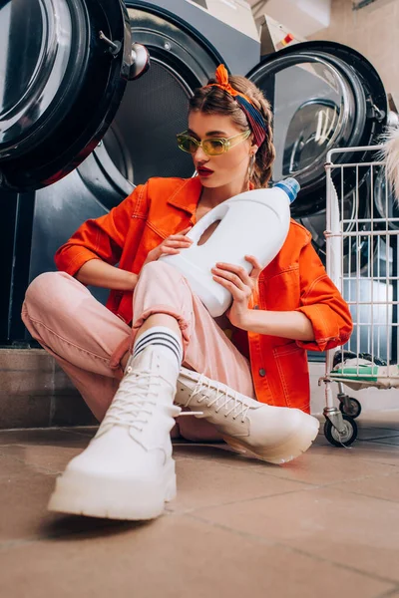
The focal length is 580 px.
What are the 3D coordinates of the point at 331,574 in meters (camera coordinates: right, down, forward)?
(0.14, 0.29, 0.61)

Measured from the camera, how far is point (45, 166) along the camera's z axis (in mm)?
1534

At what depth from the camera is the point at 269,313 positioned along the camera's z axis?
1308mm

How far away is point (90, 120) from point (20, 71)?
22 centimetres

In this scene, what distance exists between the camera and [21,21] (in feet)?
4.83

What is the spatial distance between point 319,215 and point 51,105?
1.51 m

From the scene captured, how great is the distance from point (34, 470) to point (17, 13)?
3.70ft

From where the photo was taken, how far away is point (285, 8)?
3682 mm

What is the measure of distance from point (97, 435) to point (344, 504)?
41cm

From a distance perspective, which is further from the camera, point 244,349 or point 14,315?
point 14,315

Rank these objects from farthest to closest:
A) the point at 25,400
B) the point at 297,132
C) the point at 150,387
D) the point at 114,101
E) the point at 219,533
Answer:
1. the point at 297,132
2. the point at 25,400
3. the point at 114,101
4. the point at 150,387
5. the point at 219,533

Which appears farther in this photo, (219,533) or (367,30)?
(367,30)

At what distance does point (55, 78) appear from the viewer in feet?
4.85

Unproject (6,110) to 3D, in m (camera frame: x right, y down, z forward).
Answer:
(-0.49, -0.48, 1.48)

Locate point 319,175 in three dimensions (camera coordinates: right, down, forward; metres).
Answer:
(0.50, -0.52, 2.42)

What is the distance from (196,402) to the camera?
117 centimetres

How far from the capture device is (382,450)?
5.06 feet

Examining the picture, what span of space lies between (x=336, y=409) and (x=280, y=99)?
1519 millimetres

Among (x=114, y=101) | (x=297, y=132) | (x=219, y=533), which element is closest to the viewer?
(x=219, y=533)

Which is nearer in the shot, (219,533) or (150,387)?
(219,533)

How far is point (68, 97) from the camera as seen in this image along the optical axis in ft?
4.87

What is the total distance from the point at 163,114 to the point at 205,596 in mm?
1864

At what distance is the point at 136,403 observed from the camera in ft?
2.83
